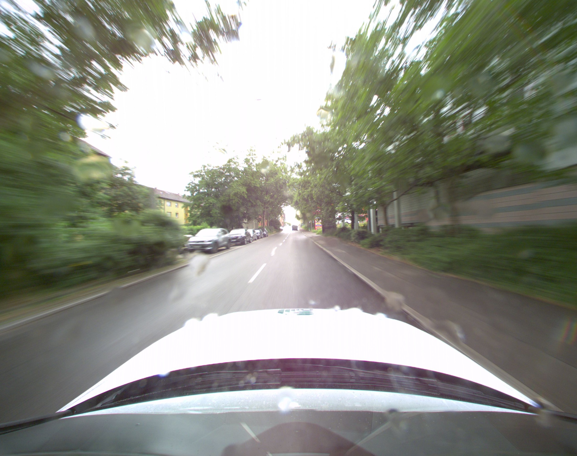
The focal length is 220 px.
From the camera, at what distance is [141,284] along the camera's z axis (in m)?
6.19

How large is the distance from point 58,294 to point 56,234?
4.80 ft

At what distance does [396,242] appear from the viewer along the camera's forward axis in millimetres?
9755

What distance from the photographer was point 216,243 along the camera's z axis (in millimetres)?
14772

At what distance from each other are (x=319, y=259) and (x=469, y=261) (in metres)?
5.77

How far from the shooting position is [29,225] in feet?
12.5

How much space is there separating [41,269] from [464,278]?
9678 mm

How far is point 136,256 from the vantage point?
799 centimetres

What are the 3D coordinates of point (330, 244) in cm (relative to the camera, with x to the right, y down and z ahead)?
(308, 141, 1734)

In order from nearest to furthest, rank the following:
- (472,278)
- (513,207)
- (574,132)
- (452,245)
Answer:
1. (574,132)
2. (472,278)
3. (452,245)
4. (513,207)

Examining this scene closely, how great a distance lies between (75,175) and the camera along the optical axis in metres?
5.31

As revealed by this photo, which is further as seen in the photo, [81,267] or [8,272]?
[81,267]

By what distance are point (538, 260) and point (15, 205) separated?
30.5 ft

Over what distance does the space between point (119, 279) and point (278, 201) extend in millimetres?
49033

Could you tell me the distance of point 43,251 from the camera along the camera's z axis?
4.32 metres

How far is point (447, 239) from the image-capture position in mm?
7691

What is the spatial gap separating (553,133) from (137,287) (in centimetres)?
891

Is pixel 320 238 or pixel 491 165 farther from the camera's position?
pixel 320 238

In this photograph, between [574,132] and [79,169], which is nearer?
[574,132]

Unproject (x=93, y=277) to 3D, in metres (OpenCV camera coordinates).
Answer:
(-5.17, 1.30, 5.60)

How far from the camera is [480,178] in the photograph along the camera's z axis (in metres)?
15.0

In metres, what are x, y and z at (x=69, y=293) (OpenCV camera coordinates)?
(-5.04, 1.50, 4.87)

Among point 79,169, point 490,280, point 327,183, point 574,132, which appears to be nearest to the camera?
point 574,132
